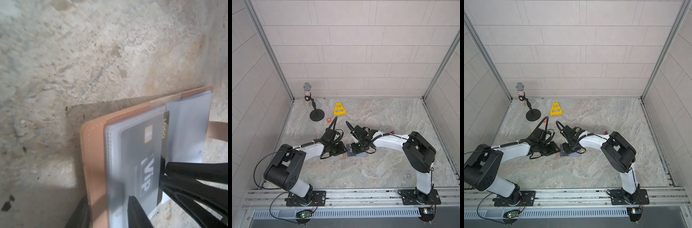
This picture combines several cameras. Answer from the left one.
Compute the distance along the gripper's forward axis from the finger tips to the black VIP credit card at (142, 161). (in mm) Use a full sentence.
The fingertips would come level with the black VIP credit card at (142, 161) after a forward move of 18 millimeters.
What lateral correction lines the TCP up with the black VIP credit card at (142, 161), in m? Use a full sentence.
The lateral shift required before the jaws line up with the black VIP credit card at (142, 161) is 0.024 meters to the right.
